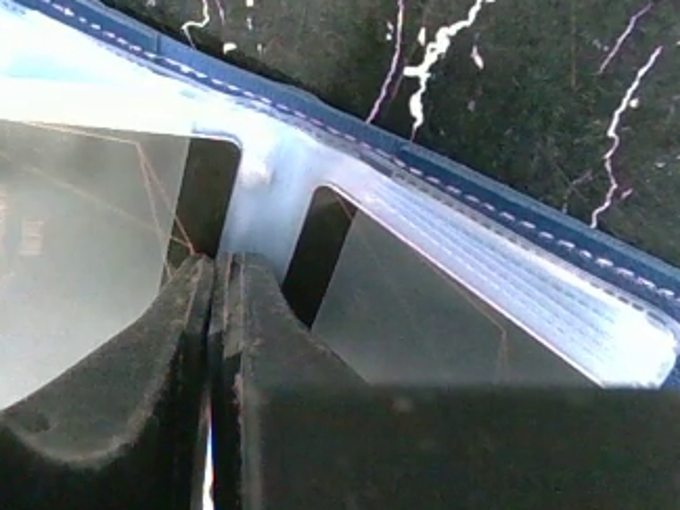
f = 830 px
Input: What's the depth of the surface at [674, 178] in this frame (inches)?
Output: 4.5 in.
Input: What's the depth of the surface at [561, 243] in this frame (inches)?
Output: 4.9 in.
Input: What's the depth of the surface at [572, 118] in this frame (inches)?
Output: 4.6 in.
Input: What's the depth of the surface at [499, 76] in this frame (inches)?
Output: 4.6 in.
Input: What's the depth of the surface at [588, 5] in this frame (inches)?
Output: 4.3 in.
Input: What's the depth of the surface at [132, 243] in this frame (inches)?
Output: 6.0 in.
